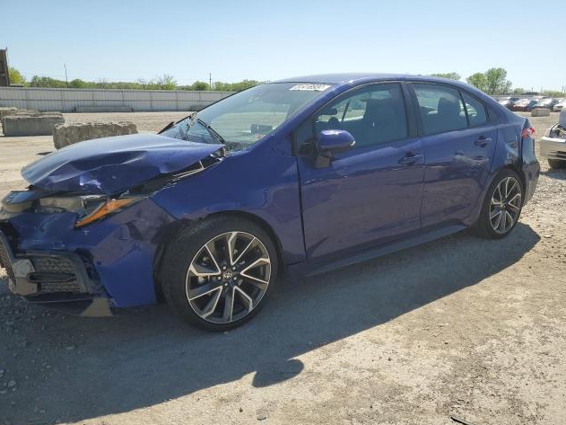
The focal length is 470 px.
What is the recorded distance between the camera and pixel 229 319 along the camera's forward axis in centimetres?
318

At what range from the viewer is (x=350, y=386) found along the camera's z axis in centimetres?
263

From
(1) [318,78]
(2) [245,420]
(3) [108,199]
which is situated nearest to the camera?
(2) [245,420]

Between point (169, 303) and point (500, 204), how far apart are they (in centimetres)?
352

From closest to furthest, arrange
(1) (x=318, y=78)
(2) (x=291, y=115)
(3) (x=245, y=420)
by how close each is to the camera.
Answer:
(3) (x=245, y=420) → (2) (x=291, y=115) → (1) (x=318, y=78)

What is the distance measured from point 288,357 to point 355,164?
1.51 metres

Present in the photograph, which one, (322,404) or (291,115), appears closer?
(322,404)

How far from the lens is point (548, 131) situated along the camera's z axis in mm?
9115

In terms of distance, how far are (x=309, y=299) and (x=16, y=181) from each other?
6.33 m

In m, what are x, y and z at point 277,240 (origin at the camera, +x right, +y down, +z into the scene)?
(-0.04, 0.20, 3.33)

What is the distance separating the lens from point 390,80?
13.2ft

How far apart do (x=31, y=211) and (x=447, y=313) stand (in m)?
2.94

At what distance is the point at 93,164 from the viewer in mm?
2981

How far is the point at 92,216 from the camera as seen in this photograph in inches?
109

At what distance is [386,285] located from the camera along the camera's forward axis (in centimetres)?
393

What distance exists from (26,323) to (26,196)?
3.08 ft

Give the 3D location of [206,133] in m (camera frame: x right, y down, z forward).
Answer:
(-0.61, -0.63, 3.74)

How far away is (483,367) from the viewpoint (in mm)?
2806

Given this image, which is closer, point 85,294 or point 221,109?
point 85,294

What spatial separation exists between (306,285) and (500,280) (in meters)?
1.69

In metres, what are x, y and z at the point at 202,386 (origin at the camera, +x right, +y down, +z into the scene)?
(-0.46, 0.98, 2.64)

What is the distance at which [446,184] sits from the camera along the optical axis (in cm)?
419

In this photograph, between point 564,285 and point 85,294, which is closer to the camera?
point 85,294
